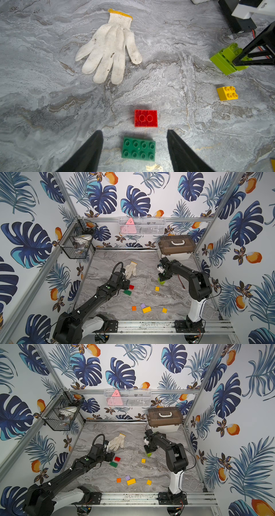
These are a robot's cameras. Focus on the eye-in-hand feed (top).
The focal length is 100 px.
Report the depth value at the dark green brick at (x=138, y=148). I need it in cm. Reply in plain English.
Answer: The dark green brick at (x=138, y=148) sits 18.3 centimetres from the camera.
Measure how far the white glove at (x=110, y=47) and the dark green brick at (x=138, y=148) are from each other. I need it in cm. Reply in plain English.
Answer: The white glove at (x=110, y=47) and the dark green brick at (x=138, y=148) are 22.8 centimetres apart.
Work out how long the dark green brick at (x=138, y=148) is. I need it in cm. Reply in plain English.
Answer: The estimated length of the dark green brick at (x=138, y=148) is 6.4 centimetres.
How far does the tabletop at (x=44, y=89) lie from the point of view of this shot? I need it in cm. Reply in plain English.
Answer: The tabletop at (x=44, y=89) has a depth from the camera of 21.5 centimetres.
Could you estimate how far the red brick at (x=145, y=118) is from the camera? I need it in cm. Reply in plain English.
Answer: The camera is separated from the red brick at (x=145, y=118) by 20.1 centimetres.
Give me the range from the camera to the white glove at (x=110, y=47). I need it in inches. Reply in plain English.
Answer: In this image, the depth of the white glove at (x=110, y=47) is roughly 10.0 inches.
